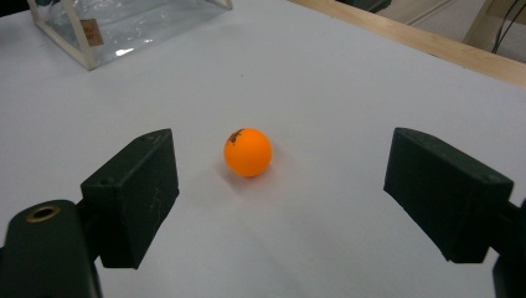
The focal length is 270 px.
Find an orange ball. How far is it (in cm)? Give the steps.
Position in the image: (247, 152)
Edge pixels: (231, 135), (264, 169)
Apparent size = √((264 - 231)² + (169 - 135)²) = 47 px
Actual size ≈ 3.8 cm
Distance = focal length · actual size / apparent size = 270 · 3.8 / 47 = 21.8 cm
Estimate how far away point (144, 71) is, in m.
0.35
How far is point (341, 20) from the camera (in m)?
0.42
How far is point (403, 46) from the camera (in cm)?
36.0
